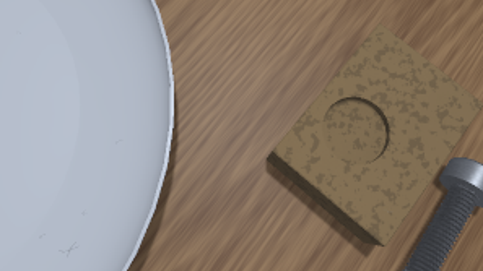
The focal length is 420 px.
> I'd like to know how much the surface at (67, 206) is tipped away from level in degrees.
12°
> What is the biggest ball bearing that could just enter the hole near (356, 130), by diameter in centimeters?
3 cm
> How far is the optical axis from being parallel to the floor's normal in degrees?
11°
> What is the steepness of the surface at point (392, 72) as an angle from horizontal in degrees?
0°
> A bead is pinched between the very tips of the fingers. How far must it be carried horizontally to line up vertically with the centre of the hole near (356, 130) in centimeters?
7 cm
